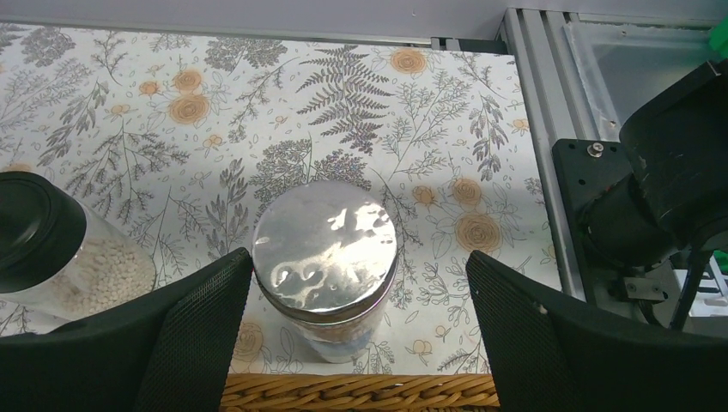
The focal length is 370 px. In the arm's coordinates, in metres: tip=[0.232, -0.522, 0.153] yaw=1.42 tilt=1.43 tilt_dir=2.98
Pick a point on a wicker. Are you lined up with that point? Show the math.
Wicker: pixel (256, 392)
Where the gripper would land if it went straight down: (360, 256)
Gap right in the picture ≈ -0.052 m
Gap up in the picture ≈ -0.042 m
Picture right, in the arm's axes = (cos(yaw), sin(yaw)) = (cos(1.42), sin(1.42)) = (0.150, 0.989)
Picture up, in the arm's axes = (-sin(yaw), cos(yaw)) = (-0.989, 0.150)
Move = gap right × picture right + gap up × picture up = -0.052 × (0.150, 0.989) + (-0.042) × (-0.989, 0.150) = (0.034, -0.058) m
Goal = tip + move = (0.232, -0.522) + (0.034, -0.058) = (0.266, -0.580) m
Distance to move = √(0.034² + (-0.058)²) = 0.067 m
Lined up (within 0.02 m)? 0.067 ≥ 0.02, so no
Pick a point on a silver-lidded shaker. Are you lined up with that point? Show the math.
Silver-lidded shaker: pixel (324, 238)
Where the gripper would land if it went straight down: (360, 256)
Gap right in the picture ≈ -0.014 m
Gap up in the picture ≈ 0.003 m
Picture right, in the arm's axes = (cos(yaw), sin(yaw)) = (cos(1.42), sin(1.42)) = (0.150, 0.989)
Picture up, in the arm's axes = (-sin(yaw), cos(yaw)) = (-0.989, 0.150)
Move = gap right × picture right + gap up × picture up = -0.014 × (0.150, 0.989) + 0.003 × (-0.989, 0.150) = (-0.005, -0.013) m
Goal = tip + move = (0.232, -0.522) + (-0.005, -0.013) = (0.227, -0.535) m
Distance to move = √((-0.005)² + (-0.013)²) = 0.014 m
Lined up (within 0.02 m)? 0.014 < 0.02, so yes
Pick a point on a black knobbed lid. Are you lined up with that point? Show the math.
Black knobbed lid: pixel (41, 214)
Where the gripper would land if it went straight down: (360, 256)
Gap right in the picture ≈ -0.165 m
Gap up in the picture ≈ 0.037 m
Picture right, in the arm's axes = (cos(yaw), sin(yaw)) = (cos(1.42), sin(1.42)) = (0.150, 0.989)
Picture up, in the arm's axes = (-sin(yaw), cos(yaw)) = (-0.989, 0.150)
Move = gap right × picture right + gap up × picture up = -0.165 × (0.150, 0.989) + 0.037 × (-0.989, 0.150) = (-0.061, -0.158) m
Goal = tip + move = (0.232, -0.522) + (-0.061, -0.158) = (0.171, -0.680) m
Distance to move = √((-0.061)² + (-0.158)²) = 0.169 m
Lined up (within 0.02 m)? 0.169 ≥ 0.02, so no
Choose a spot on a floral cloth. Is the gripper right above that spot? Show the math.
Floral cloth: pixel (175, 124)
Where the gripper would land if it went straight down: (360, 256)
Gap right in the picture ≈ -0.179 m
Gap up in the picture ≈ 0.198 m
Picture right, in the arm's axes = (cos(yaw), sin(yaw)) = (cos(1.42), sin(1.42)) = (0.150, 0.989)
Picture up, in the arm's axes = (-sin(yaw), cos(yaw)) = (-0.989, 0.150)
Move = gap right × picture right + gap up × picture up = -0.179 × (0.150, 0.989) + 0.198 × (-0.989, 0.150) = (-0.223, -0.147) m
Goal = tip + move = (0.232, -0.522) + (-0.223, -0.147) = (0.009, -0.669) m
Distance to move = √((-0.223)² + (-0.147)²) = 0.267 m
Lined up (within 0.02 m)? 0.267 ≥ 0.02, so no
